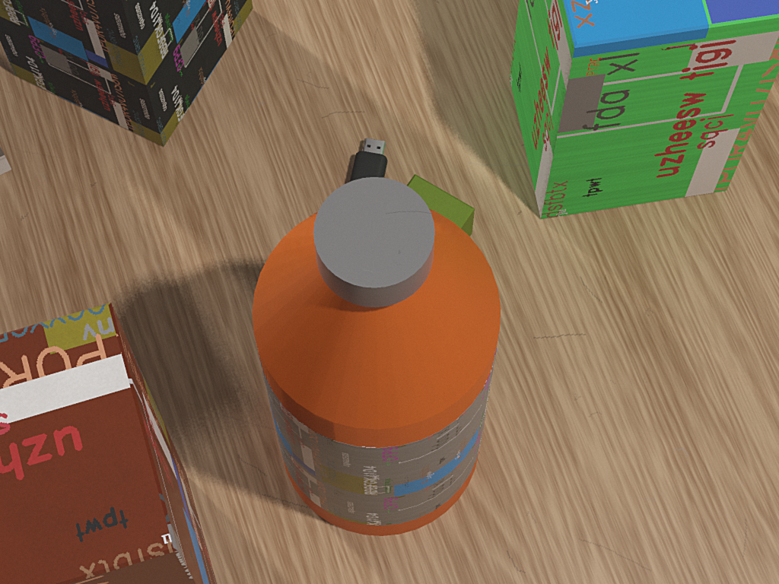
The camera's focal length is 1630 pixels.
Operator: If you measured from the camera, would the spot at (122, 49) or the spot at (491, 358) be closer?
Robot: the spot at (491, 358)
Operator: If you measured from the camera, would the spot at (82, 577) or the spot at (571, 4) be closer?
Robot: the spot at (82, 577)
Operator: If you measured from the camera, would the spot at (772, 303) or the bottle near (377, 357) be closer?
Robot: the bottle near (377, 357)
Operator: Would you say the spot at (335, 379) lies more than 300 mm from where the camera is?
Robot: yep
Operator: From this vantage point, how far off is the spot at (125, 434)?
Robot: about 397 mm
